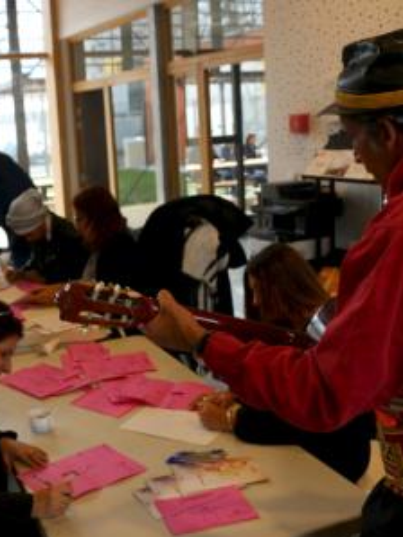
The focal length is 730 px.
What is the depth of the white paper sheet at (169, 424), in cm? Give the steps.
Opposite edges: (126, 417), (216, 437)
Actual size ≈ 26.9 cm
Size in pixels = √((216 - 126)² + (437 - 417)²) = 92 px
Distance = focal length × actual size / size in pixels = 730 × 26.9 / 92 = 213.4 cm
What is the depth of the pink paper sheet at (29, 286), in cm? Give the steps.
Opposite edges: (14, 282), (43, 286)
Actual size ≈ 16.5 cm
Size in pixels = √((43 - 14)² + (286 - 282)²) = 29 px
Distance = focal length × actual size / size in pixels = 730 × 16.5 / 29 = 415.3 cm
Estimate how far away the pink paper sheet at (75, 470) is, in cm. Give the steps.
Opposite edges: (29, 491), (128, 456)
Actual size ≈ 26.9 cm
Size in pixels = √((128 - 29)² + (491 - 456)²) = 105 px
Distance = focal length × actual size / size in pixels = 730 × 26.9 / 105 = 187.0 cm
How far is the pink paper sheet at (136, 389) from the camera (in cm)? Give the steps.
Opposite edges: (106, 383), (172, 387)
Actual size ≈ 21.5 cm
Size in pixels = √((172 - 106)² + (387 - 383)²) = 66 px
Distance = focal length × actual size / size in pixels = 730 × 21.5 / 66 = 237.8 cm
